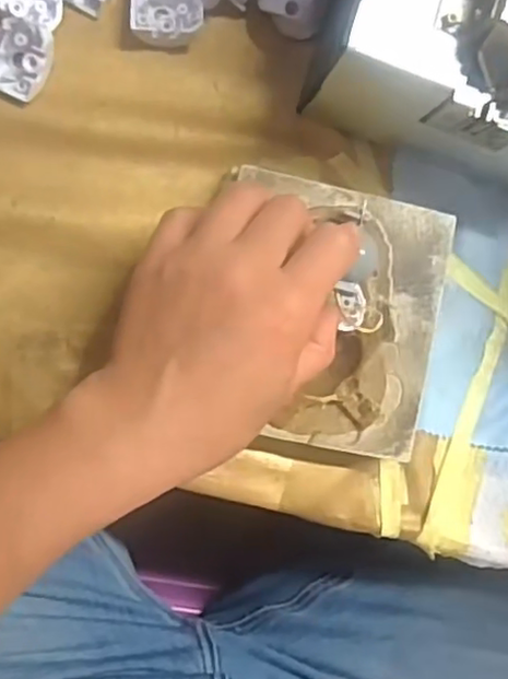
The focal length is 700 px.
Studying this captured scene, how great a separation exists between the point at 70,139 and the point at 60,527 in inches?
6.90

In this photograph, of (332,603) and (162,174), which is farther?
(332,603)

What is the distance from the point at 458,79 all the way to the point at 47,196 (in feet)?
0.59

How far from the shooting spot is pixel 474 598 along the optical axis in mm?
424

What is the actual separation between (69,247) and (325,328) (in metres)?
0.12

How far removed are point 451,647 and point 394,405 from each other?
0.632 ft

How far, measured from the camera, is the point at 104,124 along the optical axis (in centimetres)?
32.0

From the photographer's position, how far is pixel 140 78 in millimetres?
328

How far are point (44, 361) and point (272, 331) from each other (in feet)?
0.42

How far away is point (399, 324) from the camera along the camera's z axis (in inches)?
12.60

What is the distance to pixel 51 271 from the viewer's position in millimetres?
316

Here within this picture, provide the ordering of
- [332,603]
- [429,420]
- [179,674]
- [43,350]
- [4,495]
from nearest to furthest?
[4,495], [43,350], [429,420], [179,674], [332,603]

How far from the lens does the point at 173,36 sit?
0.32 metres

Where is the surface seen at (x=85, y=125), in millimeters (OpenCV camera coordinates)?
(-77, -98, 319)

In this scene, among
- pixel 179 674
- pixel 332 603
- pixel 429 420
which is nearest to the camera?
pixel 429 420

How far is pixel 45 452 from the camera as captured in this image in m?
0.24

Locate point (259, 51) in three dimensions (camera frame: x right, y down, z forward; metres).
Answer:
(0.003, -0.138, 0.337)

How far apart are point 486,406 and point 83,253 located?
20.8cm

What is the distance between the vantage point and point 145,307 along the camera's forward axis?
250 mm

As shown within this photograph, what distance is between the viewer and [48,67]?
315 mm

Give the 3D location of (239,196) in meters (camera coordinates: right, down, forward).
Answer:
(-0.005, -0.054, 0.265)

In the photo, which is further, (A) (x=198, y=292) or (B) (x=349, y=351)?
(B) (x=349, y=351)
